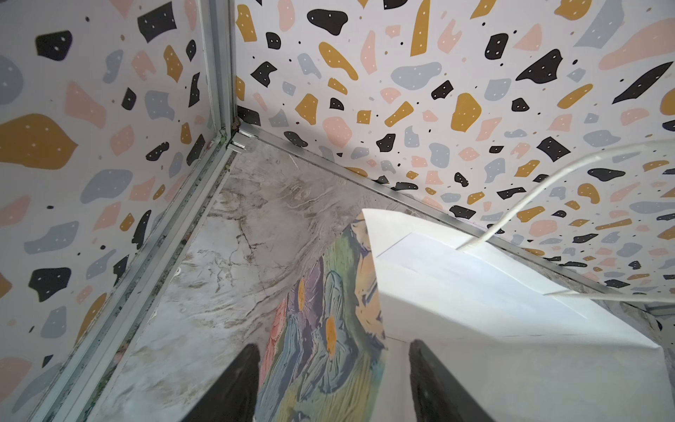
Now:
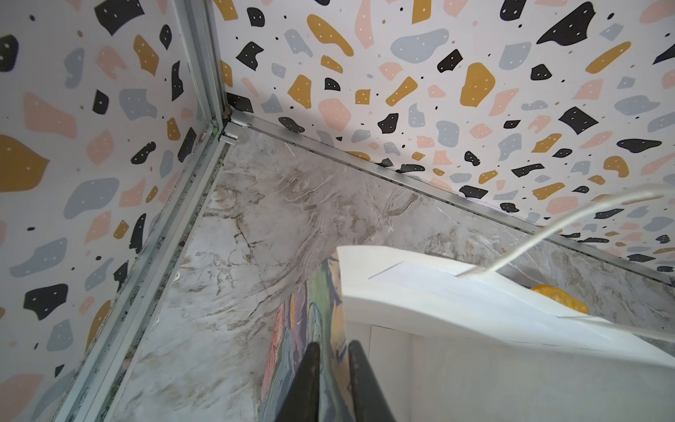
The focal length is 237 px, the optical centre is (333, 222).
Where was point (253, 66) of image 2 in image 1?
[265, 83]
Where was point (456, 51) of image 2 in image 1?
[447, 81]
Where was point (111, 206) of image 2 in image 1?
[122, 197]
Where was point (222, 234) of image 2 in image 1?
[224, 234]
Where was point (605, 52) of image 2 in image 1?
[572, 91]
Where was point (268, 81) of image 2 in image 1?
[278, 98]
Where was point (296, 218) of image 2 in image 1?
[296, 224]
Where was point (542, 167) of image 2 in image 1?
[524, 190]
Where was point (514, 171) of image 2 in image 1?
[499, 193]
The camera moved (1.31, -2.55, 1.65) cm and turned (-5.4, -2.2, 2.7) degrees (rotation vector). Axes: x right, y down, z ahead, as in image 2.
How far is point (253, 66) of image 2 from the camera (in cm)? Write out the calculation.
Match in image 1: (265, 83)
Lens distortion: small, but non-square pixels can throw off triangulation
Depth by eye ≈ 35.5 cm
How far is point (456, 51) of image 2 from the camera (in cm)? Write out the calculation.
Match in image 1: (447, 81)
Lens distortion: small, but non-square pixels can throw off triangulation
Depth by eye ≈ 29.1 cm
